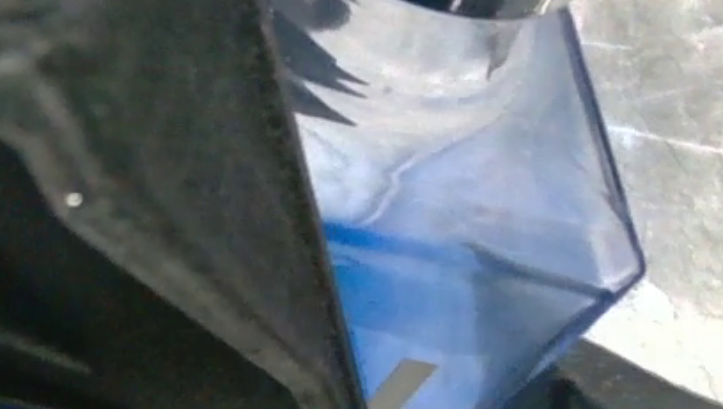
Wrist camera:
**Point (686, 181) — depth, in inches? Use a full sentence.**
The estimated depth of point (686, 181) from the camera is 8.9 in.

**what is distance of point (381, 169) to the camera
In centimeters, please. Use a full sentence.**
Relative to the camera, point (381, 169) sits at a depth of 7.5 cm.

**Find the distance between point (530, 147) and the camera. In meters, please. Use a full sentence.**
From where the picture was taken, point (530, 147) is about 0.082 m away.

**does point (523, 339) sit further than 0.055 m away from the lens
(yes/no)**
Yes.

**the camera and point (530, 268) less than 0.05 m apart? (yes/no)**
No.

